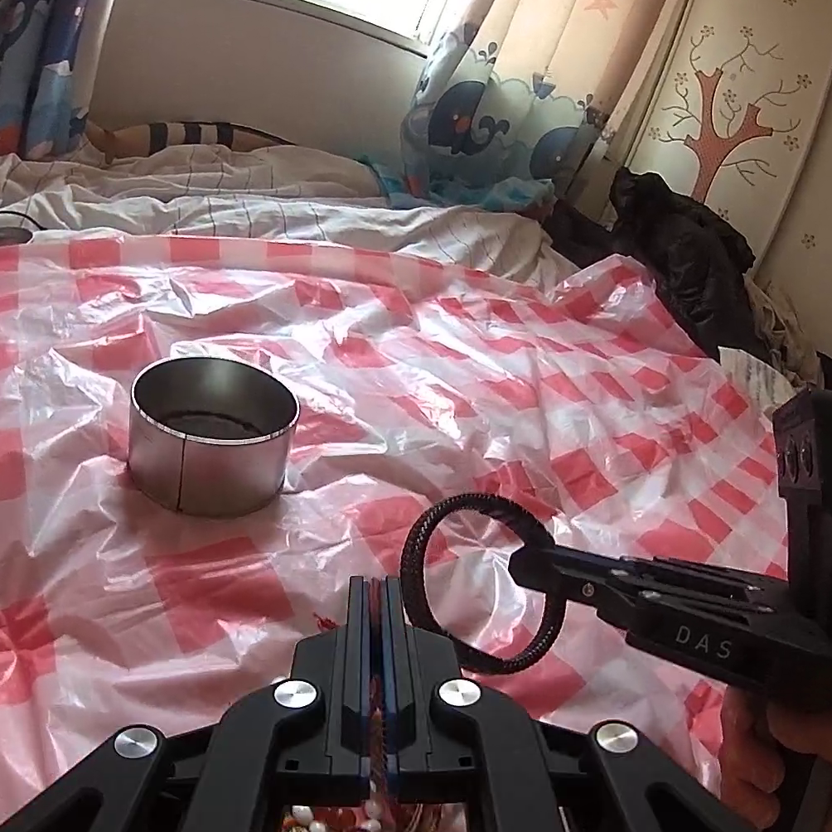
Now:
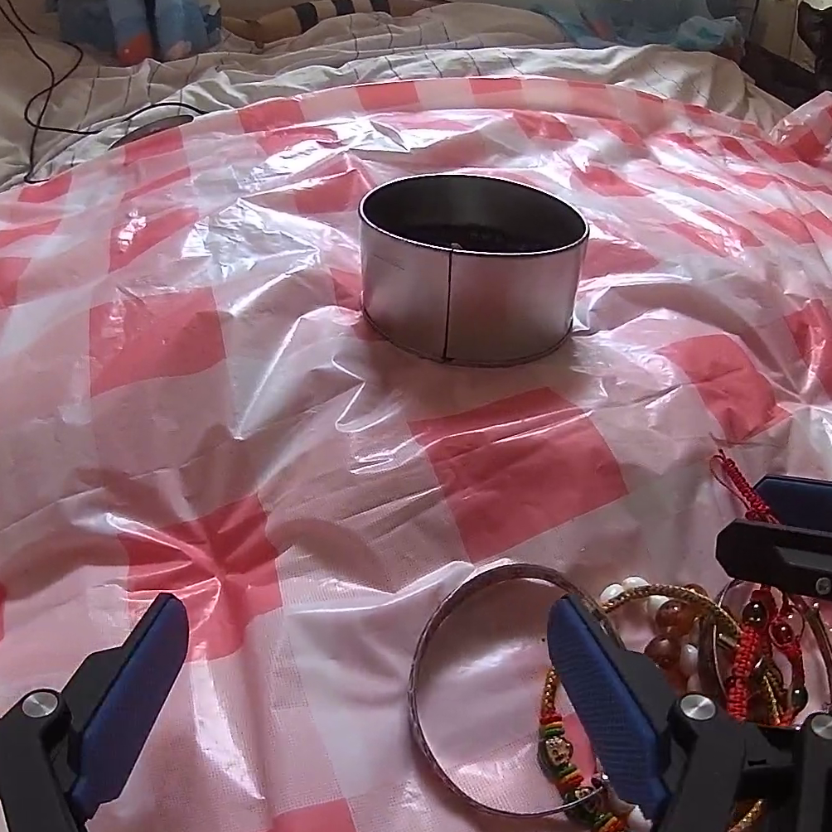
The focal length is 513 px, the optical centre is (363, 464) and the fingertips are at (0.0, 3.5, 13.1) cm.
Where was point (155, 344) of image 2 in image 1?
out of view
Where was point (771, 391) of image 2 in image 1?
[443, 539]
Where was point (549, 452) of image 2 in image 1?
[237, 586]
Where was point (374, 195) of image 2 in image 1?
[143, 375]
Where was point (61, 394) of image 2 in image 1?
out of view
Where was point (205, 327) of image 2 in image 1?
[13, 465]
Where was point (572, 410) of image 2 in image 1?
[259, 557]
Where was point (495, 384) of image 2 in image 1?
[211, 531]
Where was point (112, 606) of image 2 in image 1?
out of view
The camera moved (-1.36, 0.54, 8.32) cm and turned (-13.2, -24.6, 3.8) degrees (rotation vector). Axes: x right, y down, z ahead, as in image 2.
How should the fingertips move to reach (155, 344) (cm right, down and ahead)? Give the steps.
Same point in image 1: out of view, so can't triangulate
Depth ≈ 18.9 cm
Right of the camera ≈ -8.3 cm
Down from the camera ≈ -4.8 cm
Offset = (right, down, depth) − fingertips = (-8.3, -4.8, 18.9) − (0.0, 3.5, 13.1) = (-8.3, -8.3, 5.8) cm
Between the fingers? no
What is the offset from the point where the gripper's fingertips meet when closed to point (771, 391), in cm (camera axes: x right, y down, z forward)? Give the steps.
Same point in image 1: (443, 539)
Lens distortion: too large to triangulate
Depth ≈ 17.5 cm
Right of the camera ≈ 18.4 cm
Down from the camera ≈ -3.3 cm
Offset = (right, down, depth) − fingertips = (18.4, -3.3, 17.5) − (0.0, 3.5, 13.1) = (18.4, -6.8, 4.4) cm
Between the fingers? no
